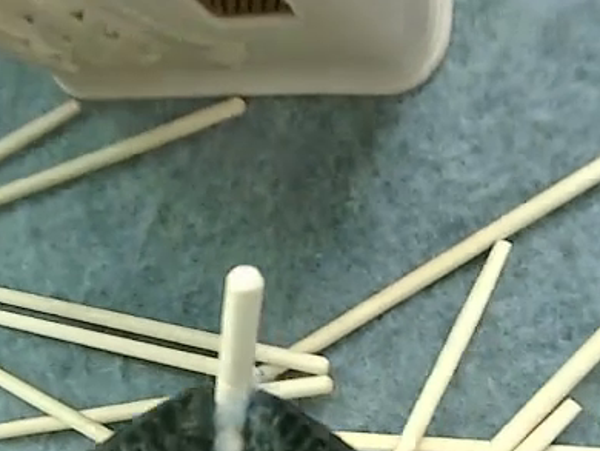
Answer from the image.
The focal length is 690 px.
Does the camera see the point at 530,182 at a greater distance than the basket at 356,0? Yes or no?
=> yes
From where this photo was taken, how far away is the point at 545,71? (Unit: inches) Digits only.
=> 8.1
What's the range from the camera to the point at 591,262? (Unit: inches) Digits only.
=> 7.7
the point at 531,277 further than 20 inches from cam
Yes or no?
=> no
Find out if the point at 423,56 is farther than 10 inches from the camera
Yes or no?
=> no
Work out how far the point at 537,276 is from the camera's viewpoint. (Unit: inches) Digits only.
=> 7.9
